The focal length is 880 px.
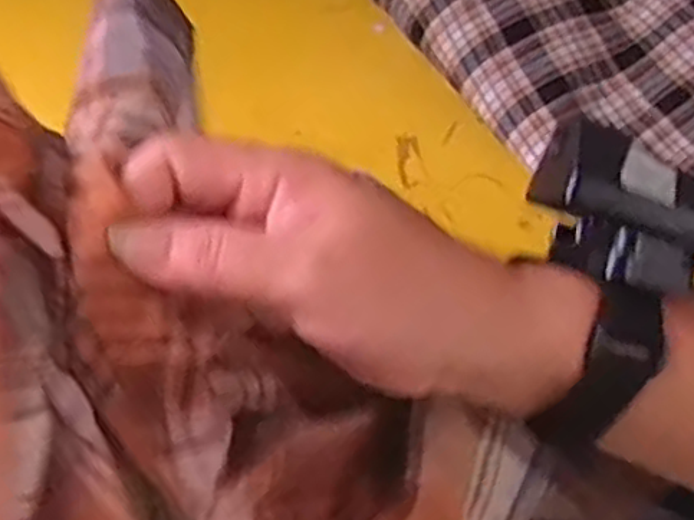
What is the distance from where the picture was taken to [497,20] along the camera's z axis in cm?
53.1

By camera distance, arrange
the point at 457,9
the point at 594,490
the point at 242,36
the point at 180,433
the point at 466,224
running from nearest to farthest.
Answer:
the point at 180,433 < the point at 594,490 < the point at 466,224 < the point at 457,9 < the point at 242,36

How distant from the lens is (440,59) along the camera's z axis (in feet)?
1.766

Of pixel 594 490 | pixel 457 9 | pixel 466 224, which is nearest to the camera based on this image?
pixel 594 490

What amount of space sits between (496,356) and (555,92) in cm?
28.6

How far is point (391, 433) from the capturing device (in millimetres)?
319

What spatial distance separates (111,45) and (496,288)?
0.486 feet

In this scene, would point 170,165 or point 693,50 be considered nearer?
point 170,165

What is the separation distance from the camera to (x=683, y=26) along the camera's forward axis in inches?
21.00

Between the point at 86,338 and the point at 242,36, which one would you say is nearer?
the point at 86,338

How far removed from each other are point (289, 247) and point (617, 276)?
0.329 ft

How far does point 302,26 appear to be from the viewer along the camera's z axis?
0.628 meters

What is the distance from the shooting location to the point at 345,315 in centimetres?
25.1

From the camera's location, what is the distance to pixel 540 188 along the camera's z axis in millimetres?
282

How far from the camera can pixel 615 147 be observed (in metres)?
0.266

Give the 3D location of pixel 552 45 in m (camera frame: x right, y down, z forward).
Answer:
(0.125, -0.130, 0.527)

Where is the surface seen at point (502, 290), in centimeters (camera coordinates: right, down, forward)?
(4.8, 0.9, 26.9)

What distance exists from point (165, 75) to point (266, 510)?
14.6 cm

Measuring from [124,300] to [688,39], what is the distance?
414 millimetres

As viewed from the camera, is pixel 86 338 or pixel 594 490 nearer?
pixel 86 338

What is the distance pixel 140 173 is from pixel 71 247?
2.9cm

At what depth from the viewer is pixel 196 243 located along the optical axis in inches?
9.85

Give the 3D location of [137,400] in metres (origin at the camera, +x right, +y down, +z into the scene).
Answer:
(-0.060, 0.040, 0.260)
